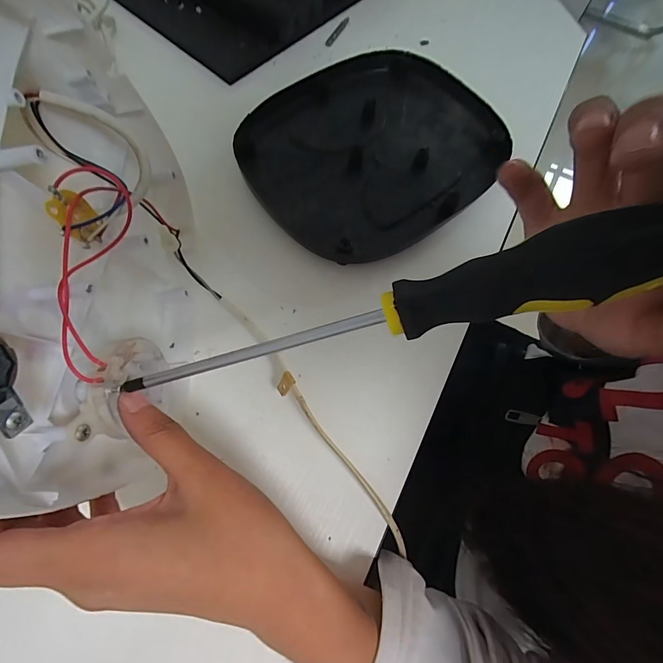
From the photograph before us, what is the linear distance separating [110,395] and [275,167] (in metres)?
0.232

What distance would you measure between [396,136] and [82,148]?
9.82 inches

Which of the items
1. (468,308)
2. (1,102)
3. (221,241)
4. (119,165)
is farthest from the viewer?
(221,241)

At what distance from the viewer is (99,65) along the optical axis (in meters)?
0.208

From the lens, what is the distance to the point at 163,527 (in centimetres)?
14.1

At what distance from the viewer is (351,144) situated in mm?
332

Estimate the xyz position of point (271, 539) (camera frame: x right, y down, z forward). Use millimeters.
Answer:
(-25, 86, 153)

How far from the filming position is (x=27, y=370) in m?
0.169

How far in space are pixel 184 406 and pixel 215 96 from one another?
290mm

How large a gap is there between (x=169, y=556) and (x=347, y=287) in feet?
0.660

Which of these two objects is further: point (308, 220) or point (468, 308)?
point (308, 220)

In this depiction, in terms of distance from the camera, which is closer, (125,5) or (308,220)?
(308,220)

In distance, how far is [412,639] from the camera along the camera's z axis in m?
0.181

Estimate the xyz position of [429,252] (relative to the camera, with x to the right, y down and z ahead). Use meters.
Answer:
(0.080, -0.064, 0.301)

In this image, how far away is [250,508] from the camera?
0.510ft

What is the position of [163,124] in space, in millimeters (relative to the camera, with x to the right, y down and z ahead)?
(-166, -205, 368)

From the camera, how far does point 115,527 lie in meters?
0.135

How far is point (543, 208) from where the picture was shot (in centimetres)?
17.2

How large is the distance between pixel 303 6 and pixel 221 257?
0.915ft

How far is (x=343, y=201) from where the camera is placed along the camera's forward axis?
0.312m

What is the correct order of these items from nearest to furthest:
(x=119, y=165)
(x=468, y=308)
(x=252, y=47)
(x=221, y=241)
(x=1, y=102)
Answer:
(x=468, y=308) < (x=1, y=102) < (x=119, y=165) < (x=221, y=241) < (x=252, y=47)

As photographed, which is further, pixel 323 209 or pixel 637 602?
pixel 323 209

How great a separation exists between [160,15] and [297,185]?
0.260 m
